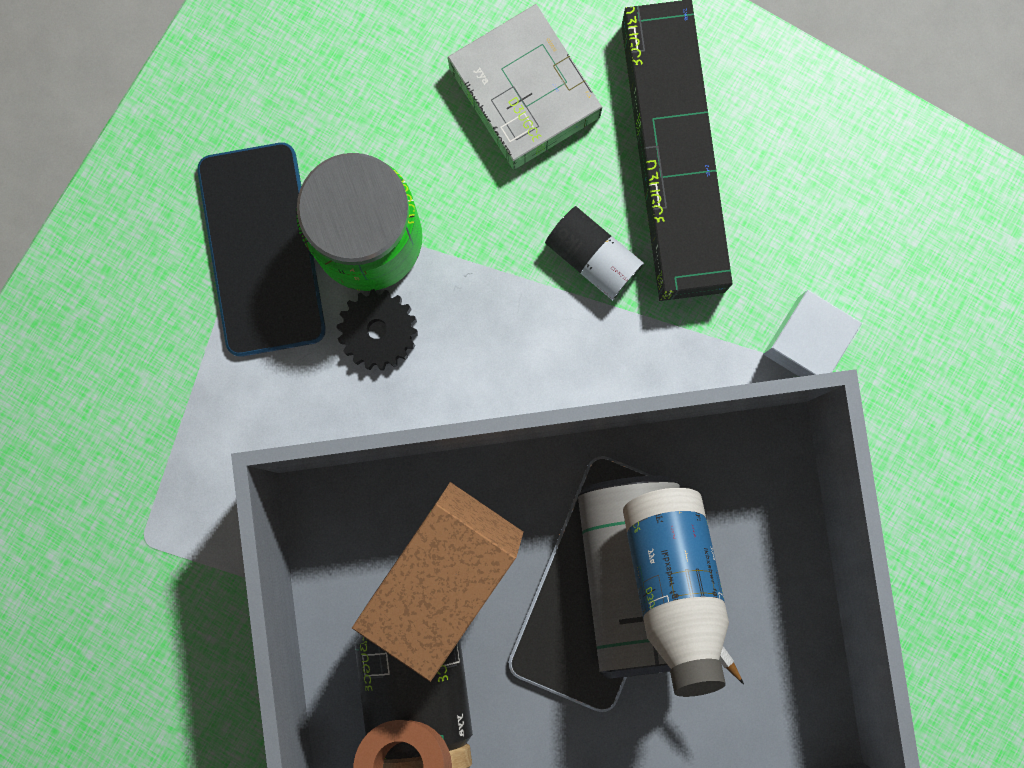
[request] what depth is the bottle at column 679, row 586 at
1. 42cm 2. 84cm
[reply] 2
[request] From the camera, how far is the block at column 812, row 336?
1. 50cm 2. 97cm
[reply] 2
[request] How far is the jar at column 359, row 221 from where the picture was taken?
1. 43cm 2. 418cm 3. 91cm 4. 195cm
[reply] 3
